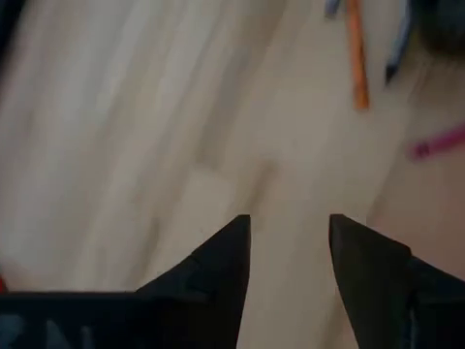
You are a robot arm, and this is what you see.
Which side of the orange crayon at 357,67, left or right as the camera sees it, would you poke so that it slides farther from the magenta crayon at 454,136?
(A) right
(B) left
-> A
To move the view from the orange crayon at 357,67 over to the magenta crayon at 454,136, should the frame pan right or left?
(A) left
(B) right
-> B
